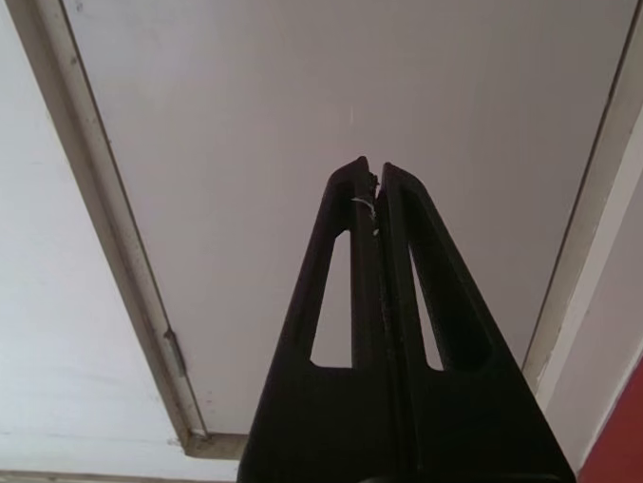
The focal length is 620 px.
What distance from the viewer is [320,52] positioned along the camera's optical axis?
555 mm

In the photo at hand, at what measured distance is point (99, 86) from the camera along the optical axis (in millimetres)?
595

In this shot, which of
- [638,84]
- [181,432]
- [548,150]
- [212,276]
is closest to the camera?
[638,84]

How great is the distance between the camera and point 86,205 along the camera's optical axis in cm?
67.3

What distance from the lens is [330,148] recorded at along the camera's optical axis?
2.069 ft

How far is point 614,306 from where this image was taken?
72.5 centimetres

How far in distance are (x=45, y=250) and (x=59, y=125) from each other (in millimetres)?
192

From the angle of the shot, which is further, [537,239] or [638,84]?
[537,239]

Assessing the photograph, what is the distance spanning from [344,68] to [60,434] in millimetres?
850

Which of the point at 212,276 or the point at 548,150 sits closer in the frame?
the point at 548,150

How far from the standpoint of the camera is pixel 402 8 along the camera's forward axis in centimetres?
52.0

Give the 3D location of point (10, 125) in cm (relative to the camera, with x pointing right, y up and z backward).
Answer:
(-30.7, 11.6, -60.0)

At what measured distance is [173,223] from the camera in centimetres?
72.4

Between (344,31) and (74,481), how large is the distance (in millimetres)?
1034

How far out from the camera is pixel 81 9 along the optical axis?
539mm

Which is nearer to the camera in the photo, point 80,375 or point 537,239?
point 537,239

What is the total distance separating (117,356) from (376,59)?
1.888ft

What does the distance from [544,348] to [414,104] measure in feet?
1.427

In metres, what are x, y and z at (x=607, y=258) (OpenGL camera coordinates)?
(0.315, -0.017, -0.675)

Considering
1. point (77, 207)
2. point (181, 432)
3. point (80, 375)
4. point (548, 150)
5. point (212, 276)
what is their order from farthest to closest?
1. point (181, 432)
2. point (80, 375)
3. point (212, 276)
4. point (77, 207)
5. point (548, 150)

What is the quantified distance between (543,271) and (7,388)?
2.679ft

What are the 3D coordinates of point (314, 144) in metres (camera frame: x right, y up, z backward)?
(-0.006, 0.101, -0.628)

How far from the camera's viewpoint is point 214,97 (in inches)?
23.44
